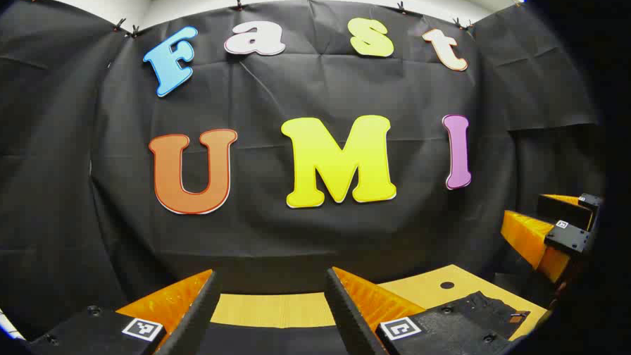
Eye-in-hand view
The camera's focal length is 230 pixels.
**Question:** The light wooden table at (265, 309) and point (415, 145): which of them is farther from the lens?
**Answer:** Point (415, 145)

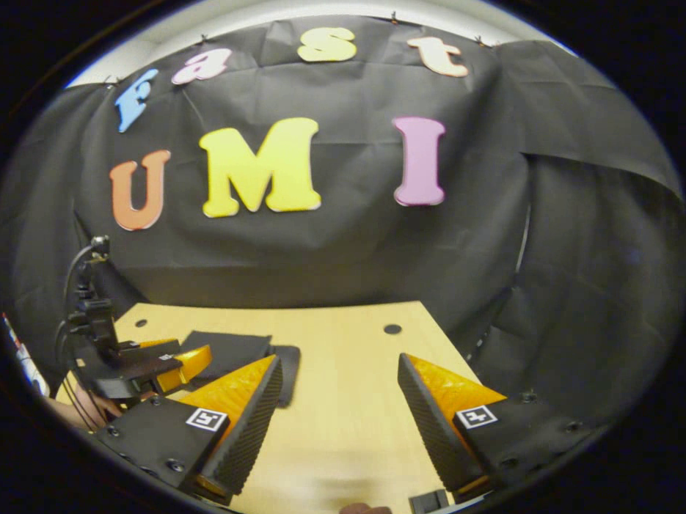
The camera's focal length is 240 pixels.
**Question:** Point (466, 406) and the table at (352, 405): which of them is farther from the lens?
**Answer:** The table at (352, 405)

